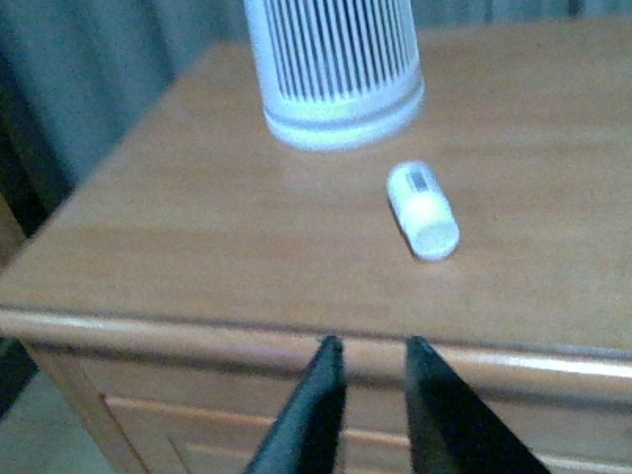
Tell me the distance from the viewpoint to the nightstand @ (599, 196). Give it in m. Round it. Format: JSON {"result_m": 0.40}
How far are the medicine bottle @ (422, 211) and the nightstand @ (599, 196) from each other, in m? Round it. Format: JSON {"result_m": 0.12}
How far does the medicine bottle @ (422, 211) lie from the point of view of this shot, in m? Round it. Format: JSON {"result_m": 0.36}
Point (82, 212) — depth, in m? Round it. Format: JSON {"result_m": 0.52}
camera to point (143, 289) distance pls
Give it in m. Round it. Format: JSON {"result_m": 0.42}
